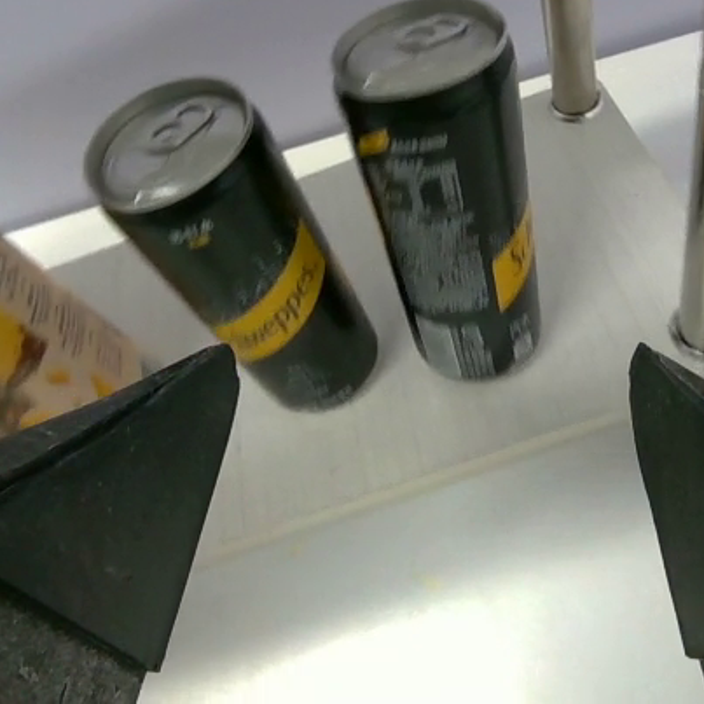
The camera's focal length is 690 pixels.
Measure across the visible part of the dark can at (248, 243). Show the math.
Physical size ≈ 5.1 cm
Edge pixels: (178, 291), (306, 205)
Size in pixels = √((306 - 178)² + (291 - 205)²) = 154 px
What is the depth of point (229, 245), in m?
0.21
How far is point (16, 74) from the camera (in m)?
0.43
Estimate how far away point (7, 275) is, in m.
0.25
